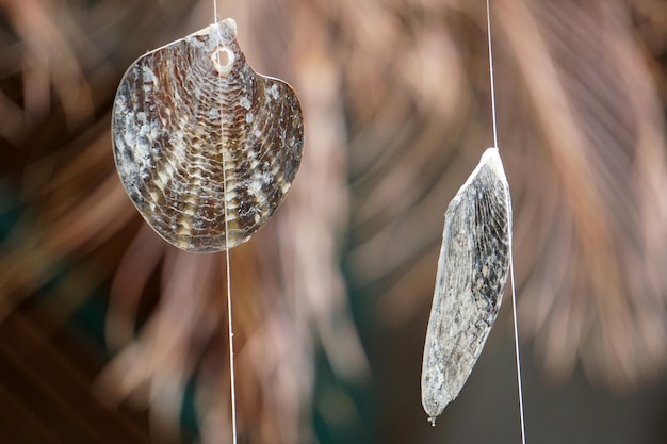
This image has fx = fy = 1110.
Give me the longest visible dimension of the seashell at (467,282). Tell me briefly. My estimate is 8.3 centimetres.
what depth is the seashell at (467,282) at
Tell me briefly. 32.6 centimetres from the camera.
